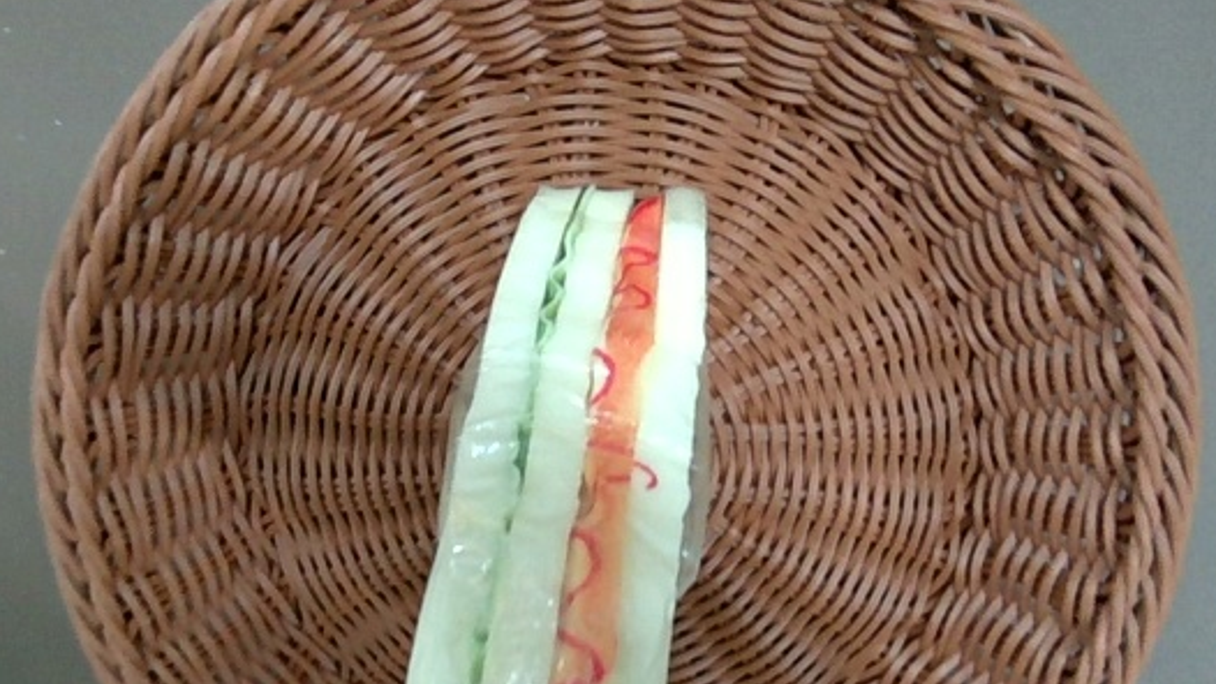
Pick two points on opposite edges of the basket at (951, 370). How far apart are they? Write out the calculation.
Real span ≈ 29.1 cm
Edge pixels: (35, 426), (1196, 426)
Span in pixels = 1196 - 35 = 1161 px
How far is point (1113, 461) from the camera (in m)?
0.224
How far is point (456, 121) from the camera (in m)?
0.253
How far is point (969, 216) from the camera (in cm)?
23.8
